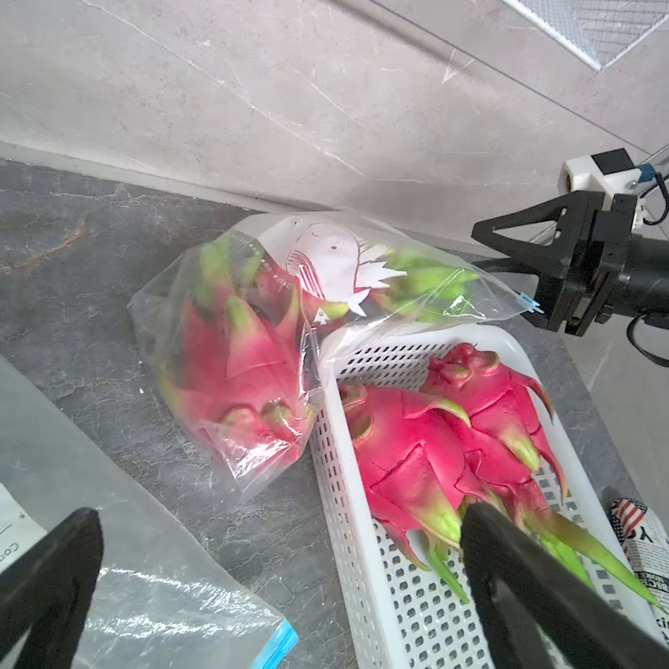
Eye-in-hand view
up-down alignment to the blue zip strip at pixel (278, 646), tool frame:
24 cm down
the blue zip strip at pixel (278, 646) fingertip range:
26 cm
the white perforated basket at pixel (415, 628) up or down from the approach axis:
down
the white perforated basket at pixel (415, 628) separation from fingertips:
33 cm
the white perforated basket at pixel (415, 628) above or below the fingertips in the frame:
below
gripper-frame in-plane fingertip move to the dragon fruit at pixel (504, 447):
19 cm right, 14 cm down
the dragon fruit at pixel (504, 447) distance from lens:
31 cm
